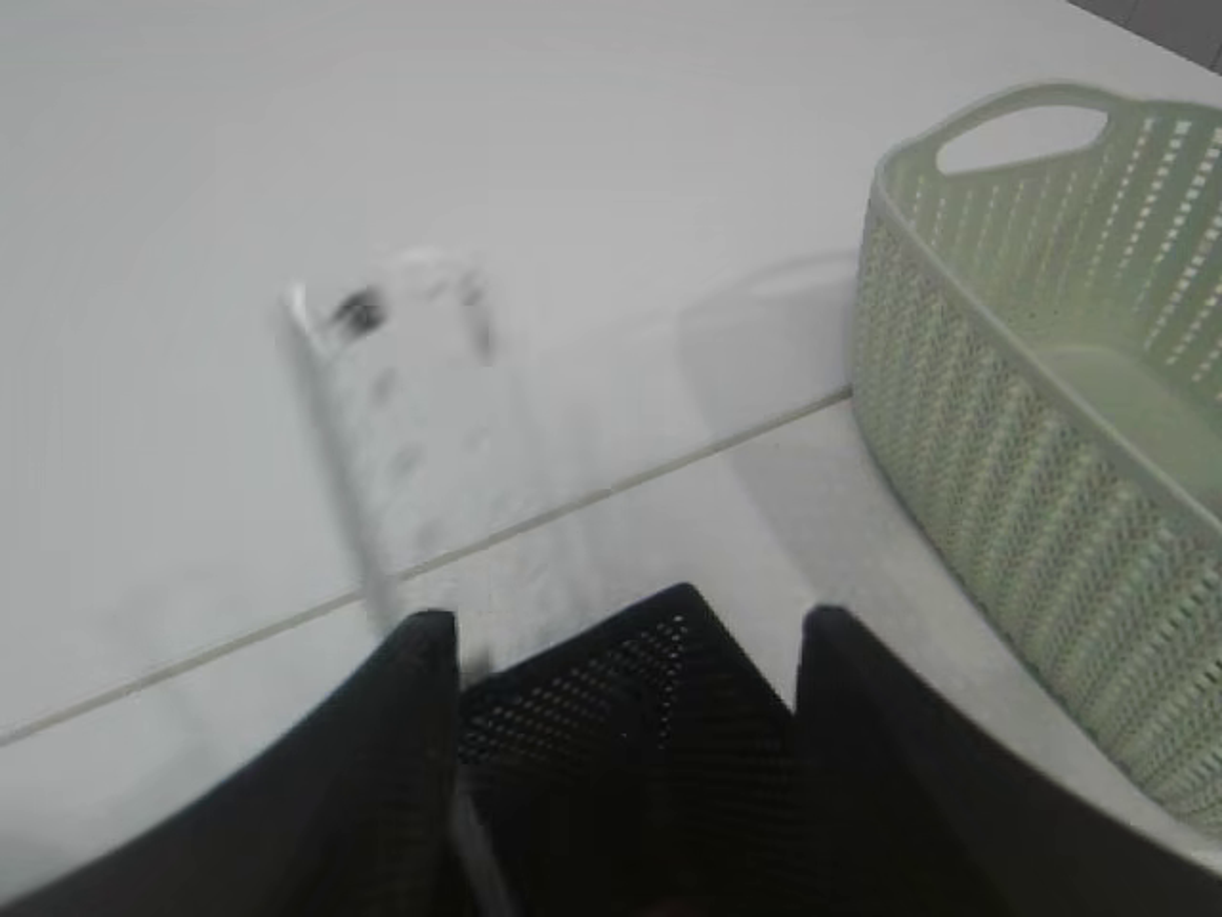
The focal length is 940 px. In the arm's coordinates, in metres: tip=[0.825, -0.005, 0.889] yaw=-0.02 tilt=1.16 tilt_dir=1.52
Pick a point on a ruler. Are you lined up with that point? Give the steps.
Ruler: at (411, 447)
Spot straight below the gripper: below the image
Offset right in the image: about -0.062 m
Offset up in the image: about 0.154 m
Image right, in the arm's axes = (cos(yaw), sin(yaw)) = (cos(-0.02), sin(-0.02)) = (1.000, -0.020)
Image up, in the arm's axes = (-sin(yaw), cos(yaw)) = (0.020, 1.000)
Move = offset right * image right + offset up * image up = -0.062 * (1.000, -0.020) + 0.154 * (0.020, 1.000) = (-0.059, 0.155) m
Target = tip + move = (0.825, -0.005) + (-0.059, 0.155) = (0.766, 0.150) m
Distance to move = sqrt((-0.059)^2 + 0.155^2) = 0.166 m
Lined up (within 0.02 m)? 0.166 >= 0.02, so no
